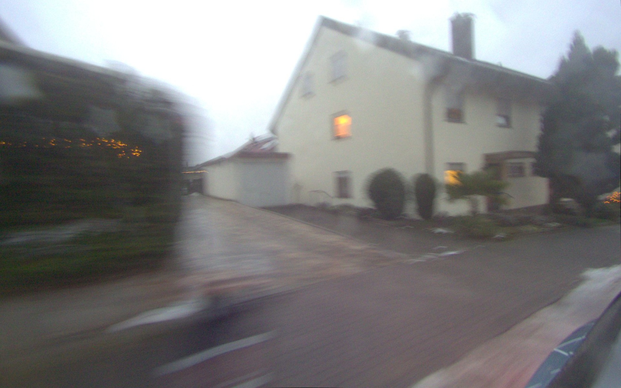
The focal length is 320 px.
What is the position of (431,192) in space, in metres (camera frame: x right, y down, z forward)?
(3.84, 0.07, 9.85)

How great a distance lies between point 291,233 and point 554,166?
12328 mm

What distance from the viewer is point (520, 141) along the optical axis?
49.2 ft

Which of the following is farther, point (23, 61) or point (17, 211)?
point (17, 211)

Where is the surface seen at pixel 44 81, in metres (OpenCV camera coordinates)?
(-2.27, -0.90, 2.77)

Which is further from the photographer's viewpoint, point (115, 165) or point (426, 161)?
point (426, 161)

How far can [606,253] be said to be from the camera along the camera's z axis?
7261mm

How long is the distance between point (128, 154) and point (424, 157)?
1045 cm

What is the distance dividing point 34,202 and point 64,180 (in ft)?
1.21

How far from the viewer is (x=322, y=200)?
15.1m

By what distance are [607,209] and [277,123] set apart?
17.7 metres

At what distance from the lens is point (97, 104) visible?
3.03 metres

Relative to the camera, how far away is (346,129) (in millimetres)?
15771

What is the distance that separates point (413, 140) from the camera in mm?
12110

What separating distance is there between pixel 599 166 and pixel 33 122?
1646cm

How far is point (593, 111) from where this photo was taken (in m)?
12.2

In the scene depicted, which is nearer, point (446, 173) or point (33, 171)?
point (33, 171)

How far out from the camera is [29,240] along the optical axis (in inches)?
113

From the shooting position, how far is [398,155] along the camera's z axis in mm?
12802

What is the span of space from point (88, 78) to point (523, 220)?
38.7 feet

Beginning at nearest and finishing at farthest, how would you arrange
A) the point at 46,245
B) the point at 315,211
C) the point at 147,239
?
1. the point at 46,245
2. the point at 147,239
3. the point at 315,211

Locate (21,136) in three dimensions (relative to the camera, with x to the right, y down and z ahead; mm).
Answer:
(-2432, -443, 2737)

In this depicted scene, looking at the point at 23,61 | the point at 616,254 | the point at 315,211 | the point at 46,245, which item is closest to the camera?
the point at 23,61
